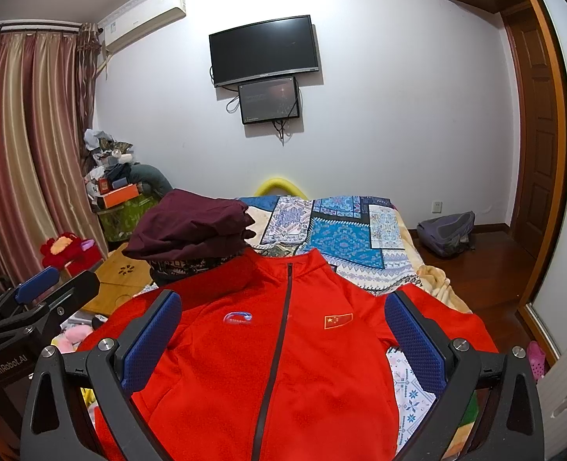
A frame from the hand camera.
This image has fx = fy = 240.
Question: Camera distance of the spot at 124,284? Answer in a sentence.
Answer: That's 0.74 meters.

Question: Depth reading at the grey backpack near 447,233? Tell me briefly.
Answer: About 1.31 meters.

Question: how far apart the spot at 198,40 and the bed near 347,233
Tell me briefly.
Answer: Somewhere around 1.61 meters.

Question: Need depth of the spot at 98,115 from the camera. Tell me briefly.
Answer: 1.47 meters or so.

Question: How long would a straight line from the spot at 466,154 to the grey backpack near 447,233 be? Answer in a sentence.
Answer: The distance is about 0.65 meters.

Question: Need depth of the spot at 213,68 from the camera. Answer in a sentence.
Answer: I'd estimate 1.26 meters.

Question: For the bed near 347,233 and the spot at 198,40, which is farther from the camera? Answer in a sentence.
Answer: The farther one is the spot at 198,40.

